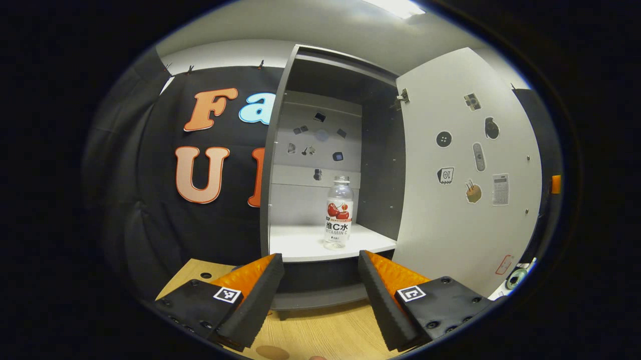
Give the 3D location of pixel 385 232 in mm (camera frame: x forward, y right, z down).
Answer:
(445, 208, 179)

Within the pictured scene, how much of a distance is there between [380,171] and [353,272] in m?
0.431

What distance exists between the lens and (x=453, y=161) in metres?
0.250

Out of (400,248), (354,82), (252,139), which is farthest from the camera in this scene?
(252,139)

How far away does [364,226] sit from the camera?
1.845 ft

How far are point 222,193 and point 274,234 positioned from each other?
39.4cm

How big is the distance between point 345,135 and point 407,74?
1.270 feet

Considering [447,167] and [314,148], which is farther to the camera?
[314,148]

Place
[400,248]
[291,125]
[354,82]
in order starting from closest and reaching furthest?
[400,248] → [354,82] → [291,125]

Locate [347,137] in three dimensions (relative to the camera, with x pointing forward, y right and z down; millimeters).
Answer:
(643, 120, -215)

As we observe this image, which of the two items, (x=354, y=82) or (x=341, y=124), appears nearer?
(x=354, y=82)

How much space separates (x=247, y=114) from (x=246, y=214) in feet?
1.869

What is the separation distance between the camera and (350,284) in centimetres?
41.9

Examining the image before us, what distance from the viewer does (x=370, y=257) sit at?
12.7 centimetres

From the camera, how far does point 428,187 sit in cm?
31.6

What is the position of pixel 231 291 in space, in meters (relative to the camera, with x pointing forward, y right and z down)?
(0.066, -0.055, 0.078)

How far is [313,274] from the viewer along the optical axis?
48.9 centimetres

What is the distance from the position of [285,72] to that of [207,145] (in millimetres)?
589

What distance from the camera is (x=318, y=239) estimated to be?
42.2 centimetres

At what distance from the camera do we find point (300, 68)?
1.231ft

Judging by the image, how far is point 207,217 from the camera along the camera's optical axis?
2.041 ft

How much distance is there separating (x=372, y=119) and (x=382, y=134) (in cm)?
11.4

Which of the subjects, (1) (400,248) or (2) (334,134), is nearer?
(1) (400,248)
